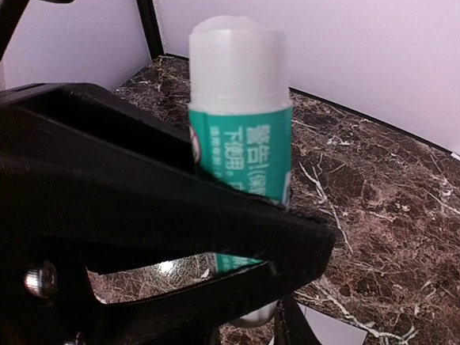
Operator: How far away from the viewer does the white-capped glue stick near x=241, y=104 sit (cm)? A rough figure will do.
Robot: 5 centimeters
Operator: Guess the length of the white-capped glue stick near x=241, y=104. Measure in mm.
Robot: 36 millimeters
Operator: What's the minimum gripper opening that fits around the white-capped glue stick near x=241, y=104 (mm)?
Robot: 22 millimeters
